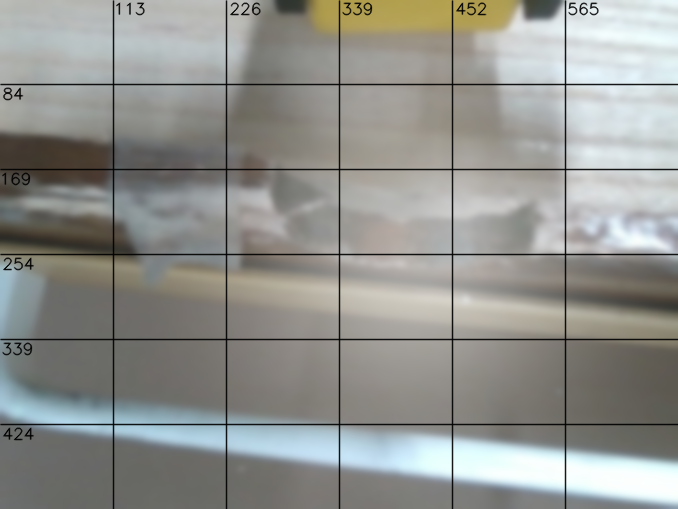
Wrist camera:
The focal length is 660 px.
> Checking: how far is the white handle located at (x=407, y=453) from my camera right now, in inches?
around 4.7 in
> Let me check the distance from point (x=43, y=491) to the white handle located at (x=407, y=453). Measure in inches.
around 7.8 in
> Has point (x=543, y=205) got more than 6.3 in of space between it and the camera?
no
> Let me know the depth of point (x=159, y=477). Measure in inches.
around 10.3 in
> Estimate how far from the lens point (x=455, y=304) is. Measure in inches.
around 4.6 in
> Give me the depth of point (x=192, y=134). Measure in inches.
around 6.9 in
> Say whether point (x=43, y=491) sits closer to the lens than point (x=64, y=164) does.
no
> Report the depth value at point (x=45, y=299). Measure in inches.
around 11.3 in
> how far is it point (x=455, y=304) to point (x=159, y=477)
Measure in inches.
around 7.4 in
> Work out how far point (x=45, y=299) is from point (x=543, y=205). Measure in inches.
around 9.7 in
